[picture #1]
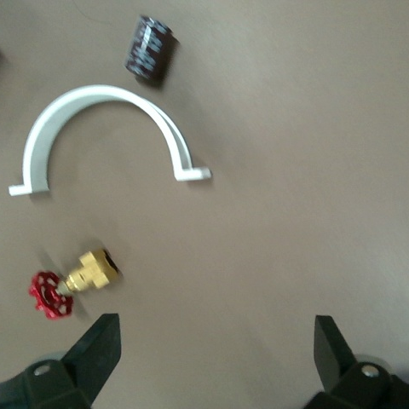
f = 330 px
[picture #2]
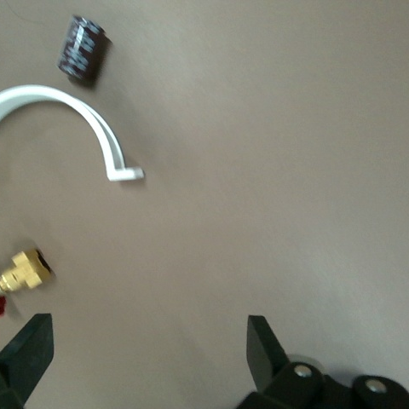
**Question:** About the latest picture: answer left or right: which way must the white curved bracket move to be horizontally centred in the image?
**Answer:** right

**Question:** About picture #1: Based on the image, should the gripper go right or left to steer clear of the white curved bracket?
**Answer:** right

